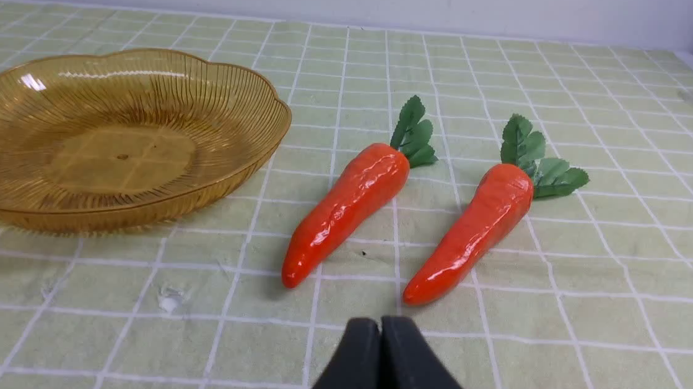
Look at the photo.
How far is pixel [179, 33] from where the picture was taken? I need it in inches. About 26.5 in from the camera.
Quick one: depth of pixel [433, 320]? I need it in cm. I'd estimate 30.9 cm.
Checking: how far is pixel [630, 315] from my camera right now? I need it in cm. Roughly 32.0 cm.
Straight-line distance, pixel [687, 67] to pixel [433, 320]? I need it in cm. Looks like 57.7 cm.
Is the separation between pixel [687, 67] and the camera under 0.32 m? No
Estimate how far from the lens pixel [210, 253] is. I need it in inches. Approximately 13.4 in.
